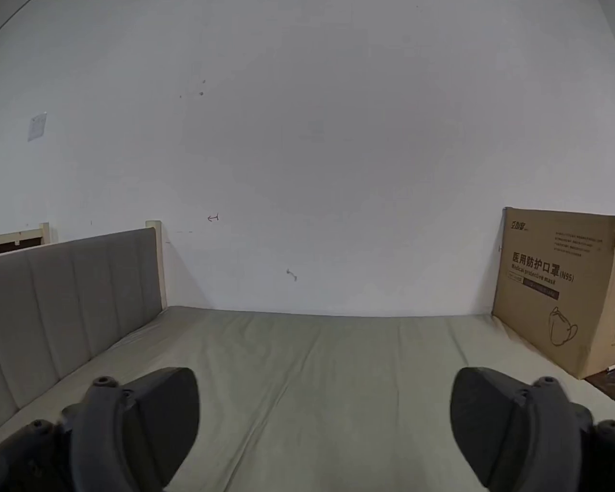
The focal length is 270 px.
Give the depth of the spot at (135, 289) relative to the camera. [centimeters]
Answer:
Around 90.9 cm.
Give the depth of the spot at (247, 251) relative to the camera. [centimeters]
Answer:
Around 111.0 cm.
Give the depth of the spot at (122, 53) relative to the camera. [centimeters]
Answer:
Around 100.4 cm.
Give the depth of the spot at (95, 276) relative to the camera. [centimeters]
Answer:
Around 69.6 cm.
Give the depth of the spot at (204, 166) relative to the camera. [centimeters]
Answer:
Around 107.1 cm.
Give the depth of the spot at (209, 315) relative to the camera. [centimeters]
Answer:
Around 107.1 cm.
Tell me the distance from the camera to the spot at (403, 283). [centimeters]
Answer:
I'd say 108.6 cm.
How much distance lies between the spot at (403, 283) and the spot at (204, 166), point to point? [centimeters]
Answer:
It comes to 96.8 cm.
